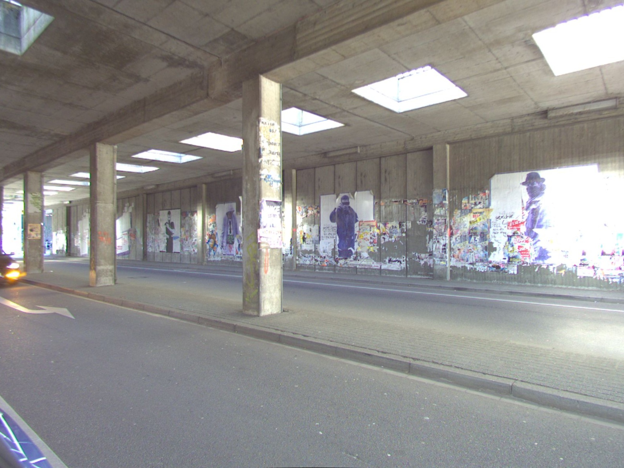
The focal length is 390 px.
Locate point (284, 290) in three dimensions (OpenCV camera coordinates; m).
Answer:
(-0.51, 1.01, 7.14)

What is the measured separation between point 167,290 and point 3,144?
851 cm

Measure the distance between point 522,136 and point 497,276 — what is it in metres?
4.18

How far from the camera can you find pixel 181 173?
20516 mm

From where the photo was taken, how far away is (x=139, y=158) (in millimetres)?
16697

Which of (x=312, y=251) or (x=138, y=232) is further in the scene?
(x=138, y=232)

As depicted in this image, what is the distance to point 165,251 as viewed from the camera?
2524cm

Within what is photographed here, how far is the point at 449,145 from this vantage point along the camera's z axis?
12875 millimetres

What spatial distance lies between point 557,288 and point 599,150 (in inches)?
147

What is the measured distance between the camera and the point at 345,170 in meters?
15.8

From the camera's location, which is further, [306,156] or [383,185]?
[306,156]

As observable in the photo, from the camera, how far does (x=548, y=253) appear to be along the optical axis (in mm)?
11097

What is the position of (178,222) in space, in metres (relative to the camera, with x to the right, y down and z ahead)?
(-8.31, -0.73, 24.20)

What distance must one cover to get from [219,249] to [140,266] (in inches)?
254

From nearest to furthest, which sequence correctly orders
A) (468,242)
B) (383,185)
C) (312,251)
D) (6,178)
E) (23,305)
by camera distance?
(23,305) → (468,242) → (383,185) → (312,251) → (6,178)

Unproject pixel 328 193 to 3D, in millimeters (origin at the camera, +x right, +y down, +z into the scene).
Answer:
(680, -1661, 16423)

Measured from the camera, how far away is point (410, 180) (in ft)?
45.8

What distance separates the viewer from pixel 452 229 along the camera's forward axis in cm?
1287

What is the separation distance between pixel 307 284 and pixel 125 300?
19.4 ft

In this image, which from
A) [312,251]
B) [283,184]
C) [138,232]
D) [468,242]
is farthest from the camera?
[138,232]

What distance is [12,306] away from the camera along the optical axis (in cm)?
900

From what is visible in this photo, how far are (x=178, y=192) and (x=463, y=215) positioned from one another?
17675 mm

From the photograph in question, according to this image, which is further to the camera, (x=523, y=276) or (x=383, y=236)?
(x=383, y=236)
